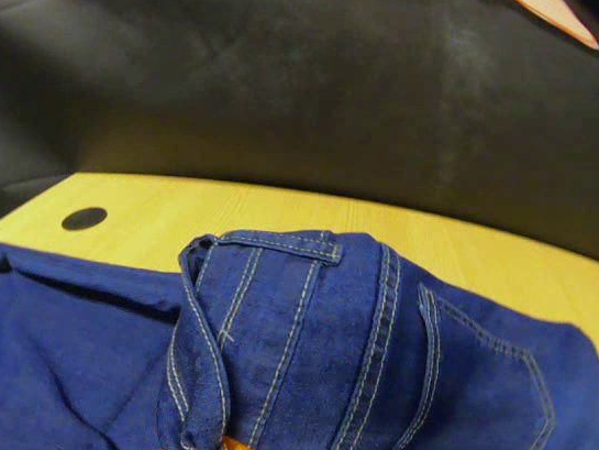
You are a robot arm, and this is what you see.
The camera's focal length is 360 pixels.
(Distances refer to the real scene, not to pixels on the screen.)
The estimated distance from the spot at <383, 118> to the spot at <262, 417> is 14in.
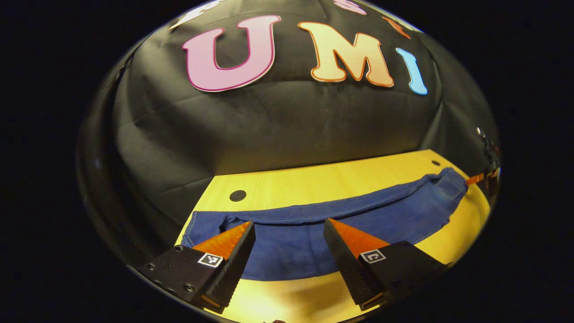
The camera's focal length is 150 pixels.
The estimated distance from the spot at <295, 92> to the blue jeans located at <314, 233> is 13in.
